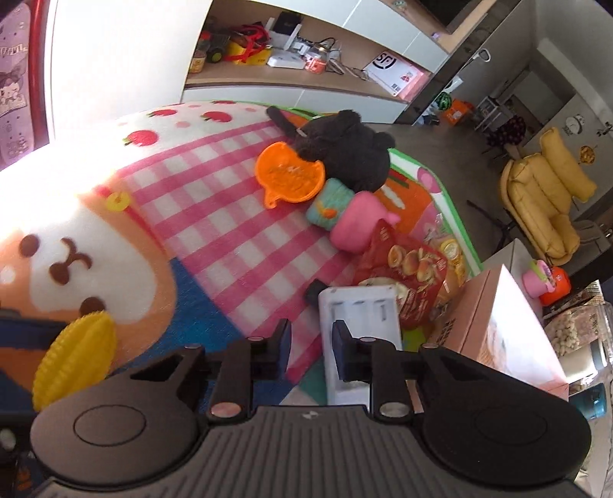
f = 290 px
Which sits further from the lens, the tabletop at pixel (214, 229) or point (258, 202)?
point (258, 202)
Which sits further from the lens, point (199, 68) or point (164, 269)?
point (199, 68)
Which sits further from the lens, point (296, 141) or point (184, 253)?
point (296, 141)
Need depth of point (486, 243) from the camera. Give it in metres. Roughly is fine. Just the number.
1.73
